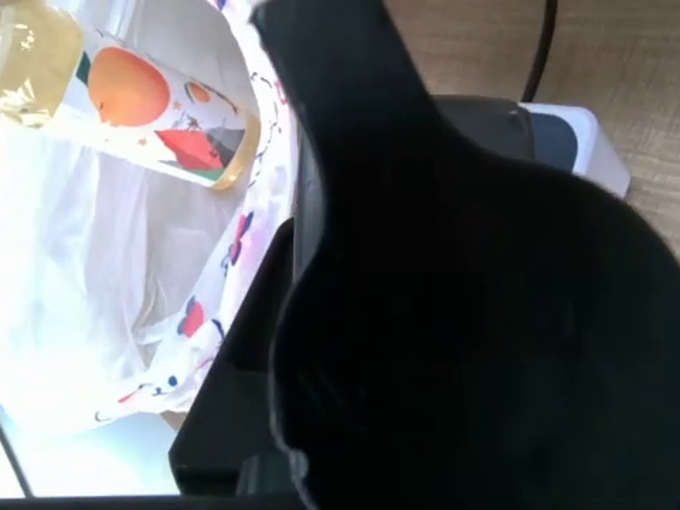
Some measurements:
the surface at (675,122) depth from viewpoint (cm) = 17.7
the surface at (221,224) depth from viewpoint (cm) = 32.8
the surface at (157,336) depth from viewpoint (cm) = 34.0
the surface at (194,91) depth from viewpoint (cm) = 29.0
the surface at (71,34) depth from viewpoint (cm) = 23.9
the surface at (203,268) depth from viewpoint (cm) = 32.8
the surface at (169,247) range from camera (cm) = 35.9
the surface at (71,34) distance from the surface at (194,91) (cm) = 7.1
